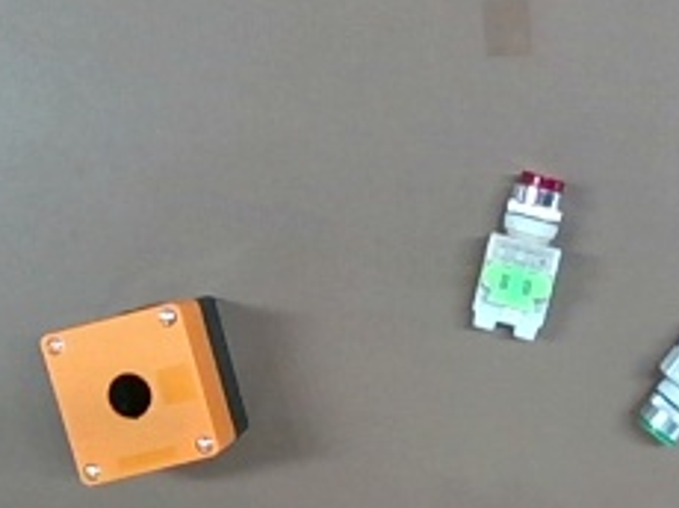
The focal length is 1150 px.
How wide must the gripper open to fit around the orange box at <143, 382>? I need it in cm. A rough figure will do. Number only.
8
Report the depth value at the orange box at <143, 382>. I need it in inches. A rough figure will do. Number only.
22
